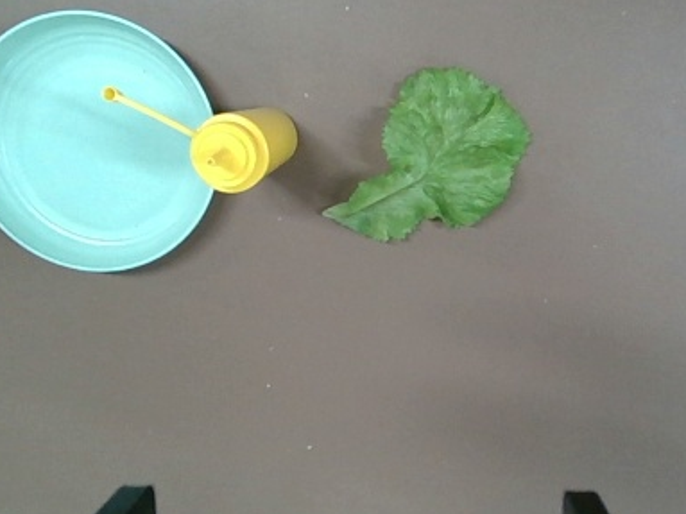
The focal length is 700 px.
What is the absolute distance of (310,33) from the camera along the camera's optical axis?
1.768ft

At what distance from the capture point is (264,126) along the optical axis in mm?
449

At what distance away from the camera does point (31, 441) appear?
2.104ft

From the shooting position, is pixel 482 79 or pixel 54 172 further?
pixel 54 172

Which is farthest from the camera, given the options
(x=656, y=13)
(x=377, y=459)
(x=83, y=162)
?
(x=377, y=459)

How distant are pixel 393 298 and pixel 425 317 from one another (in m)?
0.032

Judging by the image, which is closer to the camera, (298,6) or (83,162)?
(298,6)

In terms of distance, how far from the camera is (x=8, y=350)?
0.622 metres

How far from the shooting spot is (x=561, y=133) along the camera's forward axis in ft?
1.772

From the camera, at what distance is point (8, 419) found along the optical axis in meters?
0.638

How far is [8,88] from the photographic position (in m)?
0.559

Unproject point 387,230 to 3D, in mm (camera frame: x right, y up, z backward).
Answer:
(38, 22, -566)

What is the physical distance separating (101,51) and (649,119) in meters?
0.431

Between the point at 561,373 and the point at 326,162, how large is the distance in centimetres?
26.9

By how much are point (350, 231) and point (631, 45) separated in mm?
267

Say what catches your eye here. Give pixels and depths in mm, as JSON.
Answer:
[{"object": "mint-green plate", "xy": [85, 144], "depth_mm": 568}, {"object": "yellow squeeze bottle", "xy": [242, 151], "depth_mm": 413}, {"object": "lettuce leaf", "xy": [439, 153], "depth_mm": 543}]

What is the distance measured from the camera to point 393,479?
0.621 metres

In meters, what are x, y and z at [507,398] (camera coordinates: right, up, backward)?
(0.144, -0.123, -0.595)
